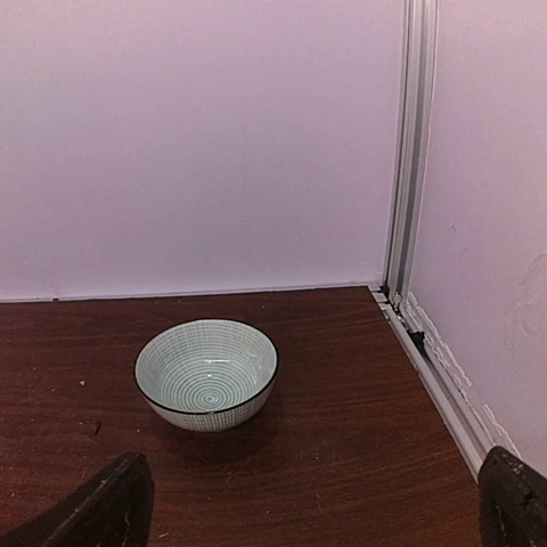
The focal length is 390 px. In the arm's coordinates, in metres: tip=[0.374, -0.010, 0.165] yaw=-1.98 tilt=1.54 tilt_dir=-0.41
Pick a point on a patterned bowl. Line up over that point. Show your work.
Patterned bowl: at (206, 370)
Where the gripper would land: below the image
Gap right in the image ~ -0.087 m
Gap up in the image ~ 0.187 m
Image right, in the arm's axes = (cos(yaw), sin(yaw)) = (cos(-1.98), sin(-1.98)) = (-0.398, -0.917)
Image up, in the arm's axes = (-sin(yaw), cos(yaw)) = (0.917, -0.398)
Move = gap right * image right + gap up * image up = -0.087 * (-0.398, -0.917) + 0.187 * (0.917, -0.398) = (0.206, 0.005) m
New position = tip + move = (0.374, -0.010) + (0.206, 0.005) = (0.580, -0.005) m
Distance to move = sqrt(0.206**2 + 0.005**2) = 0.206 m
Lined up already (within 0.02 m)? 0.206 >= 0.02, so no
